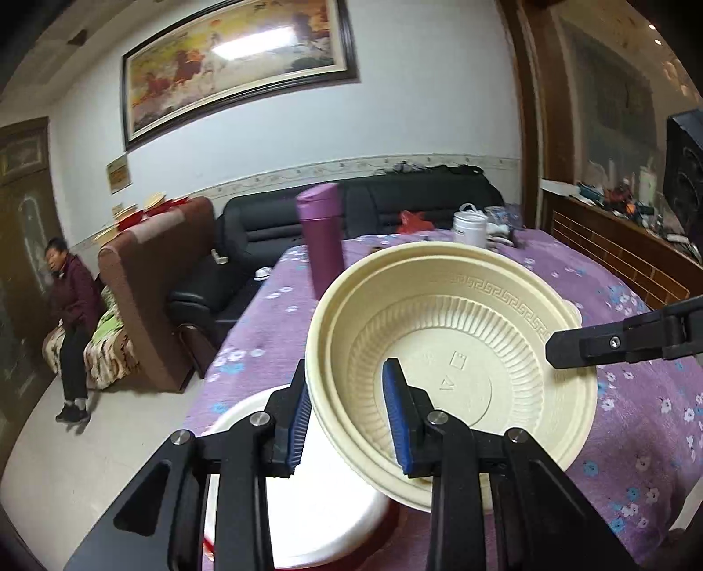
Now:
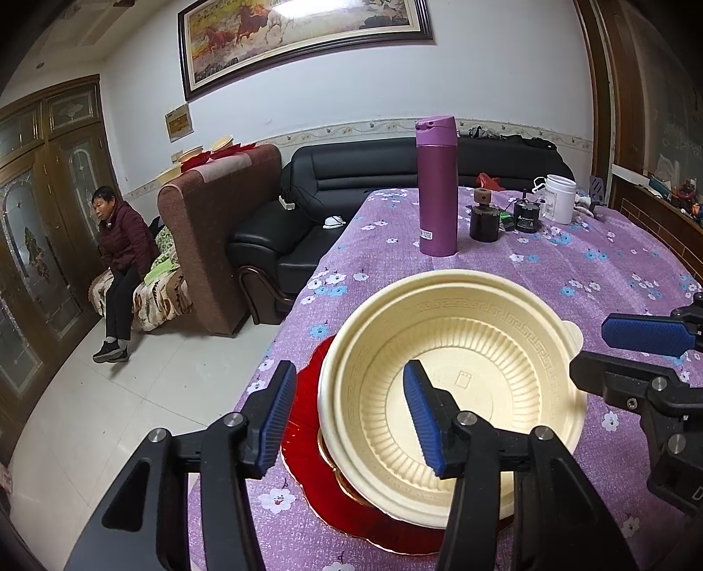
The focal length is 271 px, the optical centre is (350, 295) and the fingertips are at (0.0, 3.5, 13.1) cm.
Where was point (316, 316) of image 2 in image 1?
[217, 394]
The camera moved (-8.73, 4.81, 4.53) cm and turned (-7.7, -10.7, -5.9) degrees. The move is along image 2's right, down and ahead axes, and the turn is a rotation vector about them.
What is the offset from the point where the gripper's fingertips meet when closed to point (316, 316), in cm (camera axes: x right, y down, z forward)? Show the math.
Same point in image 1: (217, 394)
Lens distortion: too large to triangulate
Depth by eye ≈ 32.0 cm
Right of the camera = (x - centre x) · depth / focal length = (316 - 350) · 32.0 / 271 = -4.0 cm
Down from the camera = (y - centre y) · depth / focal length = (316 - 295) · 32.0 / 271 = 2.5 cm
Offset = (right, down, depth) - fingertips = (-4.0, 2.5, 32.0) - (0.0, 3.5, 13.1) = (-4.0, -1.0, 18.9) cm
Is that point where the fingertips would close? no
